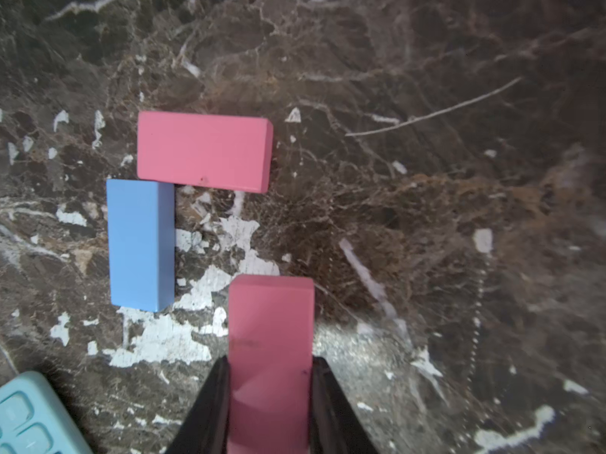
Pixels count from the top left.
Which would survive longer if the image were gradually cropped from the left: the small pink rectangular block at (199, 150) or the calculator? Answer: The small pink rectangular block
A horizontal line sweeps up the photo from the bottom edge. Which of the small pink rectangular block at (199, 150) or the calculator does it touch first? Answer: The calculator
If this image were a map with north pointing up, which of the small pink rectangular block at (199, 150) or the calculator would lie further north? Answer: The small pink rectangular block
If a strip of tape covers one side edge of the picture far enough to hide the calculator but not the blue block at (140, 202), which edge is it on: right or left? Answer: Left
Is the strip of image to the left of the blue block at (140, 202) wider than the strip to its right? Answer: No
